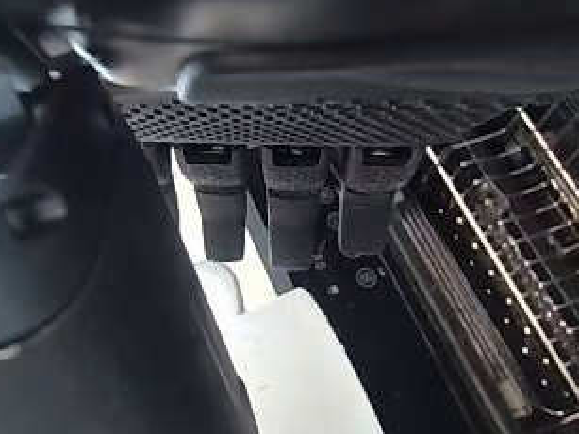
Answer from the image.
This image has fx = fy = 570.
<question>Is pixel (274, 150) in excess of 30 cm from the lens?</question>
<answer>no</answer>
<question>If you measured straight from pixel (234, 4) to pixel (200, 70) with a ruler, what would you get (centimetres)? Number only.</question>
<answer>0.8</answer>
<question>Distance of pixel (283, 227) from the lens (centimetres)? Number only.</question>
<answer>17.4</answer>
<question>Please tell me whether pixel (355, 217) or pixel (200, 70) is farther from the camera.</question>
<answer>pixel (355, 217)</answer>
